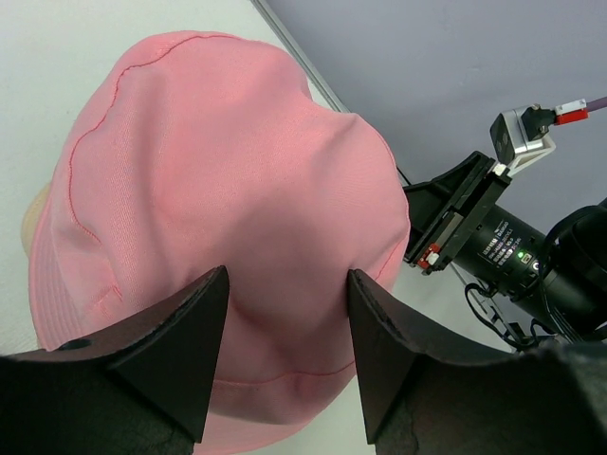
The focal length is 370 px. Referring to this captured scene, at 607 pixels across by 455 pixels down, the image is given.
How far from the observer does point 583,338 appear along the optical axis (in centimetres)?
24.9

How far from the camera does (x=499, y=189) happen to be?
10.38 inches

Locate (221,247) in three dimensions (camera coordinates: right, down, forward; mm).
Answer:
(-31, 6, 144)

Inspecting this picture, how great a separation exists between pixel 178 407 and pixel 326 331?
7.6cm

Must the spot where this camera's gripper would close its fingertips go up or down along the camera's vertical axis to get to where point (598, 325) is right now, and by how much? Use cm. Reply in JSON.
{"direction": "down", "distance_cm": 4.6}

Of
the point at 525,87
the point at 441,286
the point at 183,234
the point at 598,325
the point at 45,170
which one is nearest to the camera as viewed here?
the point at 183,234

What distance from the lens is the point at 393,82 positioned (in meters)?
0.49

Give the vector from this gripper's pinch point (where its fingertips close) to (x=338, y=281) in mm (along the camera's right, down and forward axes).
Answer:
(20, 3, 4)

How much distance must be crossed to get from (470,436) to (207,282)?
0.304ft

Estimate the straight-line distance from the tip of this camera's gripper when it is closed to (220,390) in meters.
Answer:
0.06

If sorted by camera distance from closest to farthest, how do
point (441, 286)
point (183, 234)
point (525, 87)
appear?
point (183, 234) < point (525, 87) < point (441, 286)

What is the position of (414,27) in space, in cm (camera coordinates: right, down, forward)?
(13.1, -23.5, 42.5)

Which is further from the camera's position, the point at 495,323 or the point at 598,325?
the point at 495,323

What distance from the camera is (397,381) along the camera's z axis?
0.239 feet

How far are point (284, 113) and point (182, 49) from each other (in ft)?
0.16

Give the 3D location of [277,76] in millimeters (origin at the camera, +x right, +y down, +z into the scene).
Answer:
(-11, -69, 165)

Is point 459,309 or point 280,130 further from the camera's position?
point 459,309

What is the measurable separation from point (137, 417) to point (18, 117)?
1.270 feet

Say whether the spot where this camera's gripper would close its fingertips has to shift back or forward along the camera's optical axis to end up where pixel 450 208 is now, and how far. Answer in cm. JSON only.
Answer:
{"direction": "forward", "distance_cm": 12.7}

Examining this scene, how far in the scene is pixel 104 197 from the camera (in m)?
0.14

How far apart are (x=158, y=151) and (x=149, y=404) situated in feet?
0.33

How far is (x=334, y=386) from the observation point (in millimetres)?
161

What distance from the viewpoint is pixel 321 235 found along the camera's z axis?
0.15 m

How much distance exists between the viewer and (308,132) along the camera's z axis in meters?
0.16

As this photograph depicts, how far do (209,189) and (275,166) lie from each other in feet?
0.09

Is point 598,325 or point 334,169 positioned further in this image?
point 598,325

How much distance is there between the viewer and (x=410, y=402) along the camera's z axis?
0.07 metres
